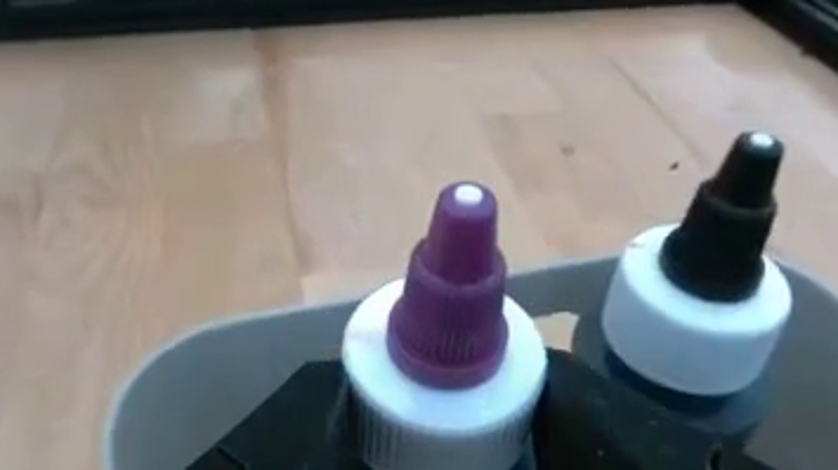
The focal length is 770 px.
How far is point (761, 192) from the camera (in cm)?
10.8
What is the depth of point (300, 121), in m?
0.347
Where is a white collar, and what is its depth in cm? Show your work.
Pixel: (440, 431)
Edge pixels: (349, 379), (533, 405)
Span in pixels = sqrt((533 - 349)**2 + (405 - 379)**2) = 186 px
Physical span ~ 2.3 cm
Distance = focal length * physical span / span in pixels = 770 * 2.3 / 186 = 9.5 cm
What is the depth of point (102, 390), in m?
0.226
